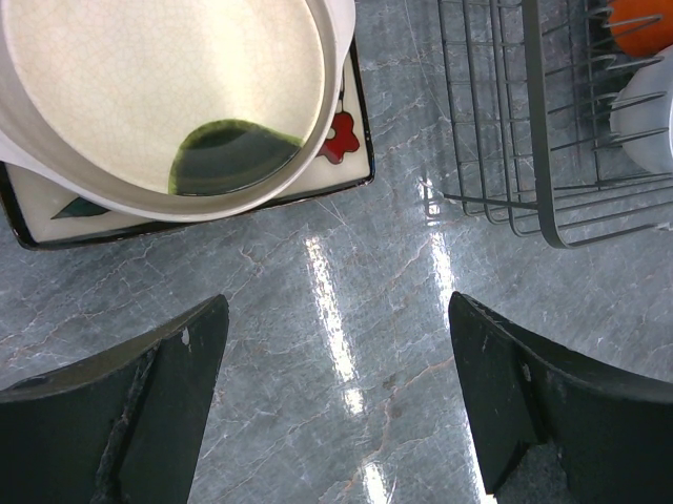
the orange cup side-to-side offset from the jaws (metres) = right by 0.284
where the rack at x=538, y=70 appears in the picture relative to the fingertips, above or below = above
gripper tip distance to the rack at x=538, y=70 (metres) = 0.171
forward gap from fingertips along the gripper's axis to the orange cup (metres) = 0.307
